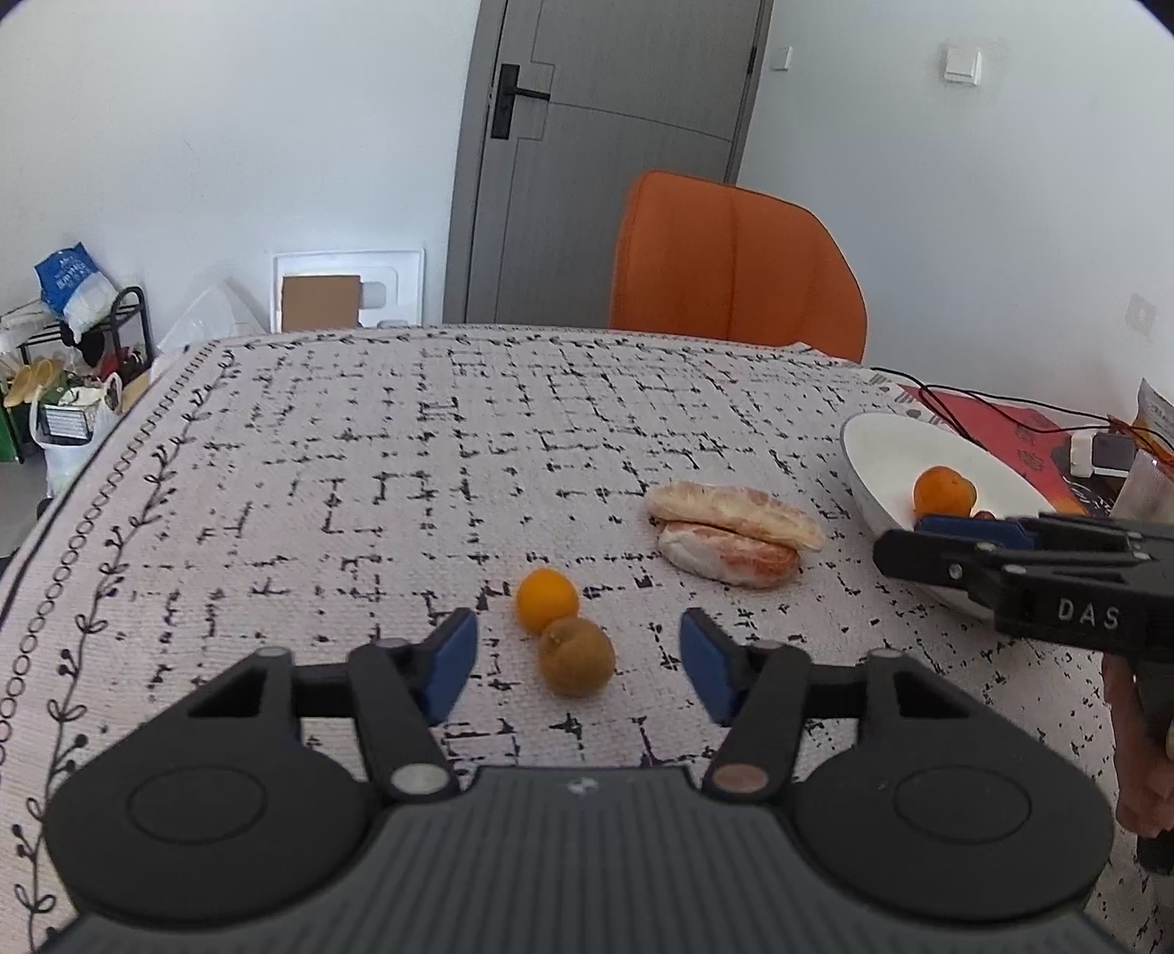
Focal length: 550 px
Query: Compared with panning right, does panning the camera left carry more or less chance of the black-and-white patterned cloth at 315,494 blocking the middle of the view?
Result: more
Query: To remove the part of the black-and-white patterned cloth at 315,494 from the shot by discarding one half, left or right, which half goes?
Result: left
